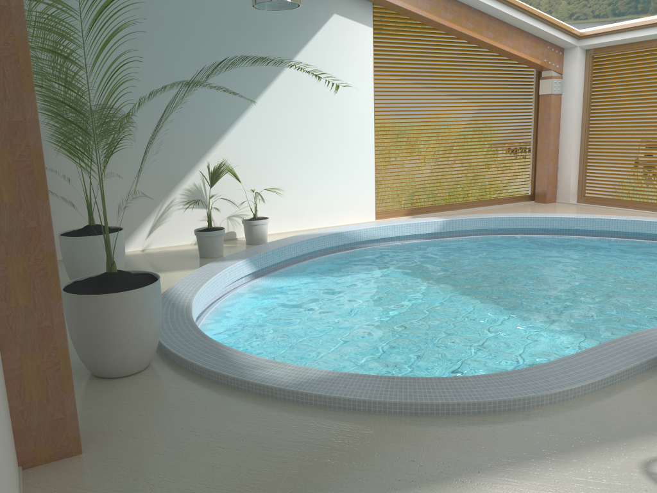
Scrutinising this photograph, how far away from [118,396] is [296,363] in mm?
1540

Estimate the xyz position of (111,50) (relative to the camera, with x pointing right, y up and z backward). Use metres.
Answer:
(-2.90, 2.62, -7.60)

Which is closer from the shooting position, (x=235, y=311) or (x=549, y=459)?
(x=549, y=459)

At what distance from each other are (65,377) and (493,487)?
2.19 meters

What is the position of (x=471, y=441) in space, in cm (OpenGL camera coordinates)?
(76, -104, -304)

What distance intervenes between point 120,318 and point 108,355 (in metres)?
0.29

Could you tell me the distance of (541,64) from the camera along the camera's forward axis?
36.2 feet

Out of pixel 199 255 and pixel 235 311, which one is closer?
pixel 235 311

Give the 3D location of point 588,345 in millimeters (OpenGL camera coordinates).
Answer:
(2258, -862, -4950)

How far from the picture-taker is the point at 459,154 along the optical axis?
1692cm

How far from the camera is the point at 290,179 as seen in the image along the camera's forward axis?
9189mm

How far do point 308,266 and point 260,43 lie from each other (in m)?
3.45

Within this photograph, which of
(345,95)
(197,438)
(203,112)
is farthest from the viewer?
(345,95)

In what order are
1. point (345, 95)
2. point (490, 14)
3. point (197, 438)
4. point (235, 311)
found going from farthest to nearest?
point (490, 14), point (345, 95), point (235, 311), point (197, 438)

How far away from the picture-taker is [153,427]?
3.29 metres

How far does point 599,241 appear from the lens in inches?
360

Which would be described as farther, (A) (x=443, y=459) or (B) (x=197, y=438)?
(B) (x=197, y=438)

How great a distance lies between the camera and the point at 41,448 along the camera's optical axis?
293 cm

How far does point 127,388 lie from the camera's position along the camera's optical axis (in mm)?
3798

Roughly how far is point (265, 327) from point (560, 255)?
15.9ft

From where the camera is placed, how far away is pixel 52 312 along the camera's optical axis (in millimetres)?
2850

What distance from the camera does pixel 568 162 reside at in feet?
37.7

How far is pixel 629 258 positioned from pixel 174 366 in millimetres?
6646
